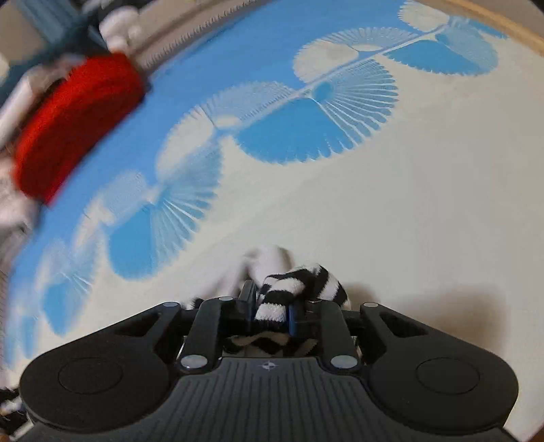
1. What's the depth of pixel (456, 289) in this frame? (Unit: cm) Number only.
17.4
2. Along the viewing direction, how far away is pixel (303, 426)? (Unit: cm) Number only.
3.8
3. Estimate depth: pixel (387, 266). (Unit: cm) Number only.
21.0
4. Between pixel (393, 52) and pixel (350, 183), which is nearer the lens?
pixel (350, 183)
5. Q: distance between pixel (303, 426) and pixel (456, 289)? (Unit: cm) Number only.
20.6
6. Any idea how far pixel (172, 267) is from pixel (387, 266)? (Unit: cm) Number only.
25.6
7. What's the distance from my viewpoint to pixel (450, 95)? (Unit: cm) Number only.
25.0
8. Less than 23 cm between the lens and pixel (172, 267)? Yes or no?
No.
